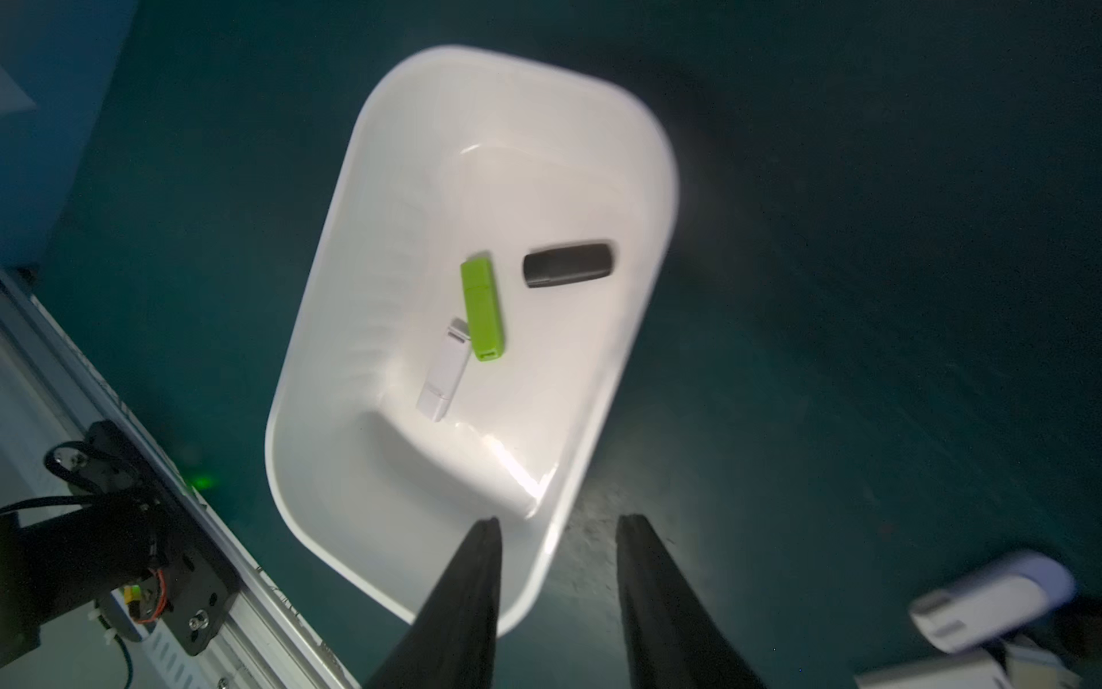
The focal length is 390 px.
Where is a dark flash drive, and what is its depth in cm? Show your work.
Pixel: (571, 264)
Endpoints: (523, 271), (612, 259)
Size in the image = √((612 - 523)² + (271 - 259)²) = 90 px
Actual size ≈ 5.0 cm
Depth = focal length · actual size / size in the image = 390 · 5.0 / 90 = 21.7 cm
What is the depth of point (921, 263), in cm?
18.5
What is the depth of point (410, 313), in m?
0.248
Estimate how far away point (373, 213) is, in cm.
20.4
